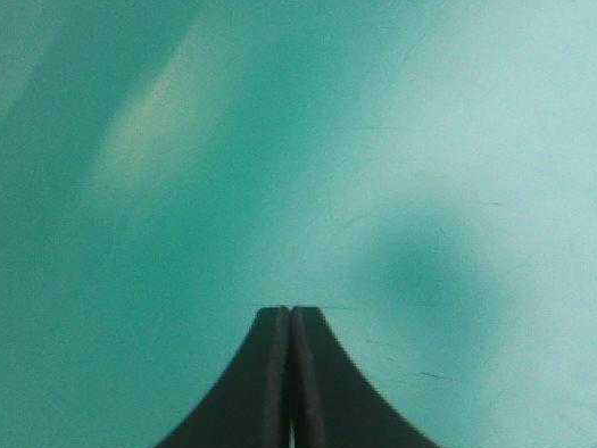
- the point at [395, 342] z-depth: 9.9 in
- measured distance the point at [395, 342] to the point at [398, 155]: 3.2 in
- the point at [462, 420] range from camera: 9.6 in
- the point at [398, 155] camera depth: 9.8 in
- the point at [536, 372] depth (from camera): 9.3 in
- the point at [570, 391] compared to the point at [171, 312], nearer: The point at [570, 391]
